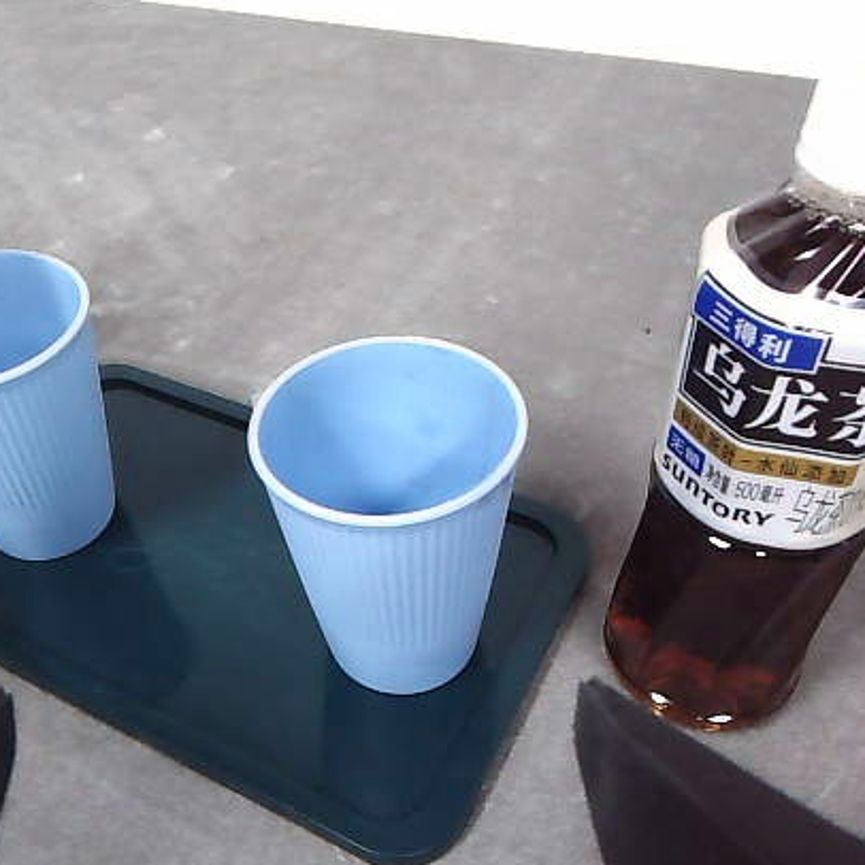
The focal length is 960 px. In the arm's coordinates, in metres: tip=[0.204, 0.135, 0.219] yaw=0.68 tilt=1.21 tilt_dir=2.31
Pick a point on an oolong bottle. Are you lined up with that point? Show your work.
Oolong bottle: at (778, 446)
Going straight down, the gripper lands: below the image
Error right in the image: about 0.107 m
Error up in the image: about 0.107 m
Image right, in the arm's axes = (cos(yaw), sin(yaw)) = (cos(0.68), sin(0.68)) = (0.778, 0.629)
Image up, in the arm's axes = (-sin(yaw), cos(yaw)) = (-0.629, 0.778)
Move = error right * image right + error up * image up = 0.107 * (0.778, 0.629) + 0.107 * (-0.629, 0.778) = (0.016, 0.151) m
Goal = tip + move = (0.204, 0.135) + (0.016, 0.151) = (0.220, 0.286) m
Length of the move = sqrt(0.016^2 + 0.151^2) = 0.152 m
Lined up (within 0.02 m)? 0.152 >= 0.02, so no
